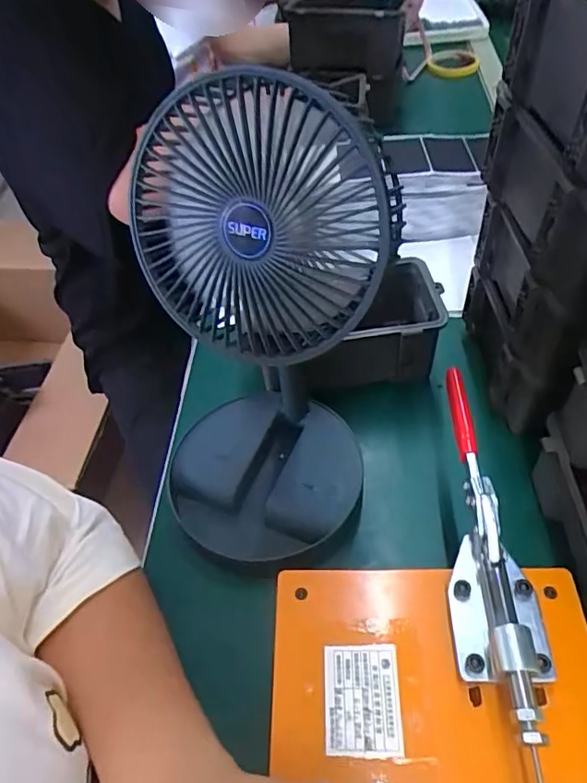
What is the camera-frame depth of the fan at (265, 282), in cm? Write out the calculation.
Edges: (253, 65), (253, 565)
Actual size parallel to the image plane ≈ 33.7 cm
Size in the image = 565 - 65 = 500 px
Focal length ≈ 550 px
Distance = focal length × actual size / size in the image = 550 × 33.7 / 500 = 37.1 cm
